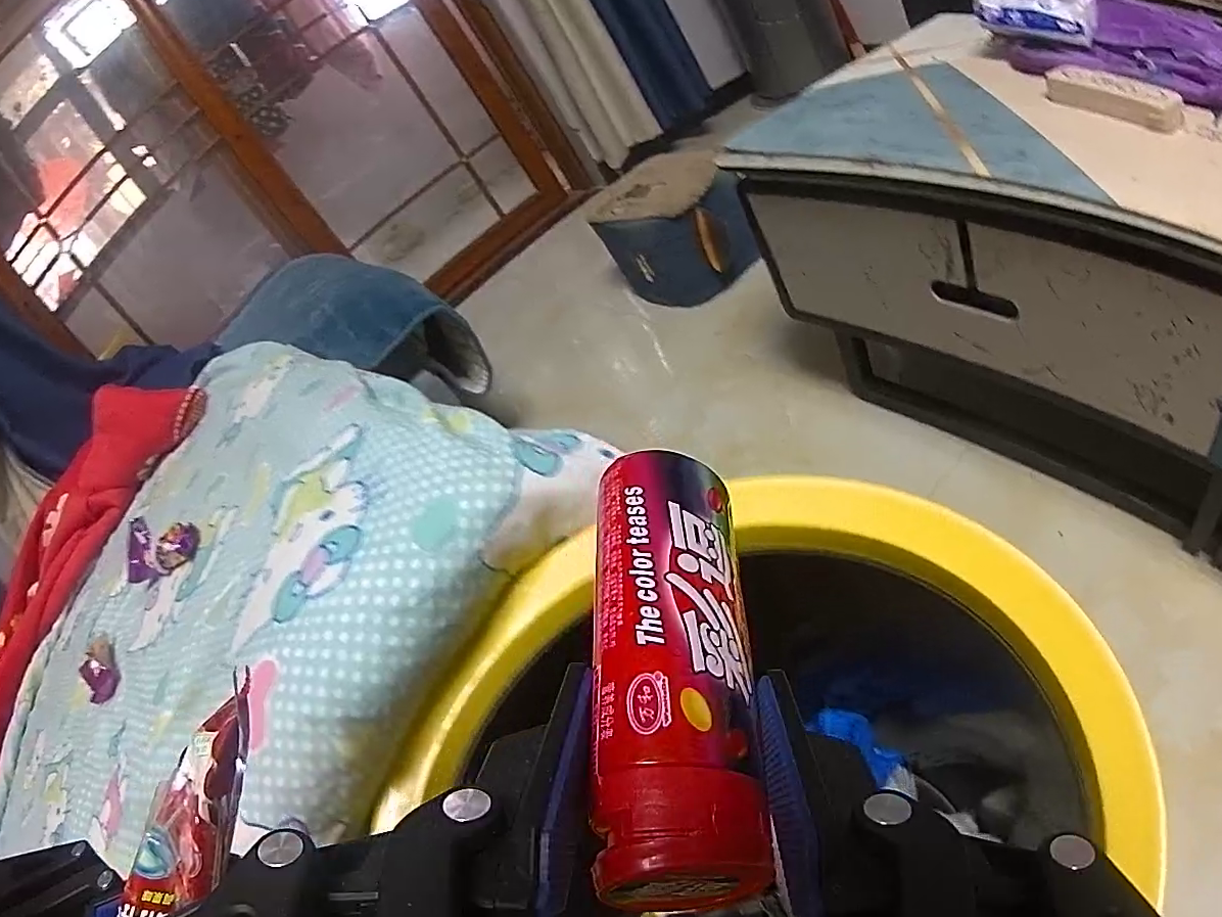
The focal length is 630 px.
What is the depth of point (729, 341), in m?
1.128
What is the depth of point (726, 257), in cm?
118.6
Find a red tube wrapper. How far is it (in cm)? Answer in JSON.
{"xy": [678, 806], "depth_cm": 9.1}
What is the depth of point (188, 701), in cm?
21.2
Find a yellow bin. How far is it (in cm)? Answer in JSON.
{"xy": [781, 514], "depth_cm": 22.4}
